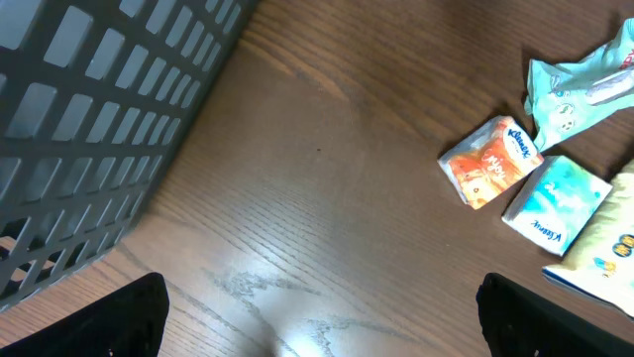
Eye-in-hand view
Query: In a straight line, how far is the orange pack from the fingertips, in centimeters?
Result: Roughly 23.9 cm
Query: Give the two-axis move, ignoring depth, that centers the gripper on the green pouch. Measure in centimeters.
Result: 21.6 cm right / 2.2 cm up
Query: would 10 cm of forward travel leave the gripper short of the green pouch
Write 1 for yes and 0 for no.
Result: 1
